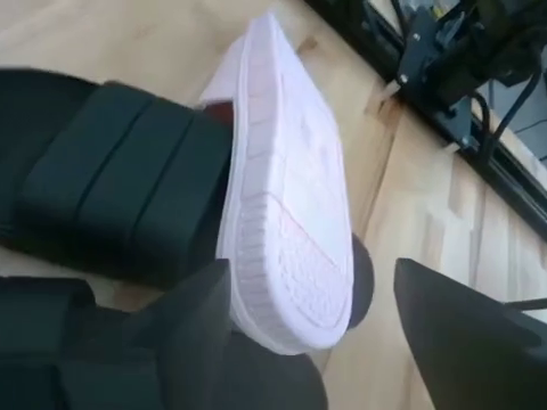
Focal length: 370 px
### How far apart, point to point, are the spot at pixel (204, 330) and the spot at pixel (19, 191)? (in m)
0.117 meters

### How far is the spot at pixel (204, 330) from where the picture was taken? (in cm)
7.9 centimeters

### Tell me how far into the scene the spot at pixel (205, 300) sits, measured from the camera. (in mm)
78 millimeters

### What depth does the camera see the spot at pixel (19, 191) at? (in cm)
15.0 centimeters

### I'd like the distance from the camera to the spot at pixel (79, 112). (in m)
0.172 meters

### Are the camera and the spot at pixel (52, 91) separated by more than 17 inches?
no

